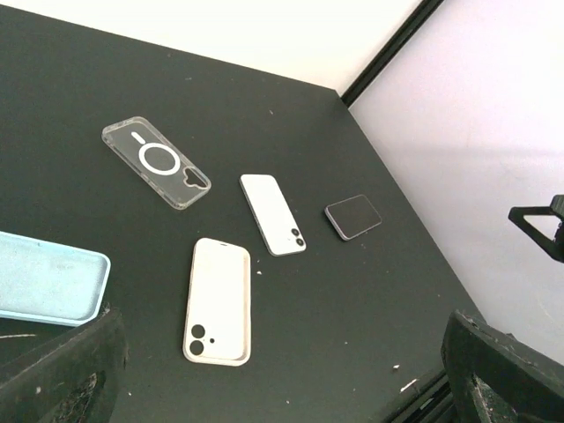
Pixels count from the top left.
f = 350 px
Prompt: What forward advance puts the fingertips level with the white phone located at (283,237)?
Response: 388 mm

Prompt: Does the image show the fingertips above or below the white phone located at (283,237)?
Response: below

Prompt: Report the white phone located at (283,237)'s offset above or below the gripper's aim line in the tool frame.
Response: down: 188 mm

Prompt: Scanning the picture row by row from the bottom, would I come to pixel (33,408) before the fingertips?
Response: yes

